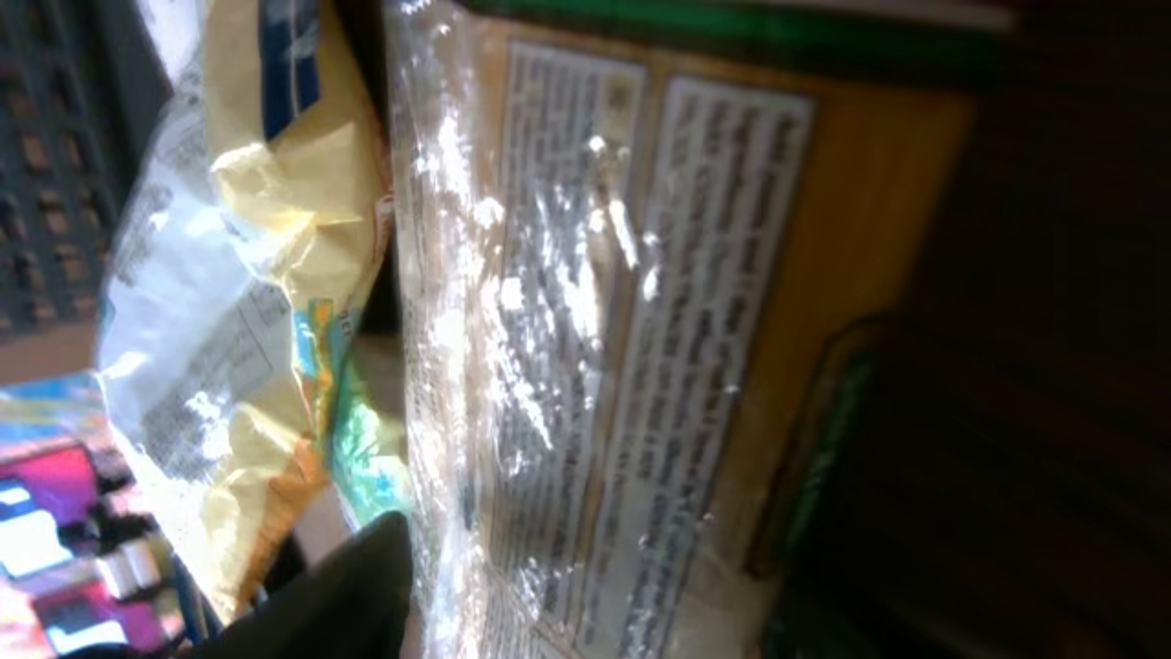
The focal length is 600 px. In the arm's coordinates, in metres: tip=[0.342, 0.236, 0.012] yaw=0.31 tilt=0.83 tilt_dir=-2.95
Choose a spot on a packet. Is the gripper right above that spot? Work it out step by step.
Packet: at (253, 237)
Going straight down, the gripper lands at: (578, 545)
Offset right in the image ≈ -0.092 m
Offset up in the image ≈ 0.039 m
Image right, in the arm's axes = (cos(yaw), sin(yaw)) = (cos(0.31), sin(0.31)) = (0.952, 0.305)
Image up, in the arm's axes = (-sin(yaw), cos(yaw)) = (-0.305, 0.952)
Move = offset right × image right + offset up × image up = -0.092 × (0.952, 0.305) + 0.039 × (-0.305, 0.952) = (-0.099, 0.009) m
New position = tip + move = (0.342, 0.236) + (-0.099, 0.009) = (0.243, 0.245) m
Distance to move = √((-0.099)² + 0.009²) = 0.099 m
Lined up (within 0.02 m)? 0.099 ≥ 0.02, so no
